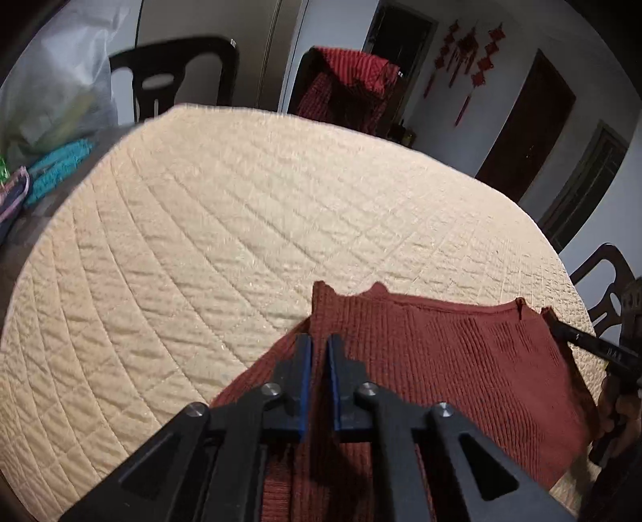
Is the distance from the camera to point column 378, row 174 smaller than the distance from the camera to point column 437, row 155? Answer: Yes.
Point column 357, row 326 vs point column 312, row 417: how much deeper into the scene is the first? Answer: By about 0.039 m.
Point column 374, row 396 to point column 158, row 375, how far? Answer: It's about 0.112 m.
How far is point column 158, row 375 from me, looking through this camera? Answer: That's 0.106 m.
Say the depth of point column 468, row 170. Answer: Its depth is about 1.968 m.
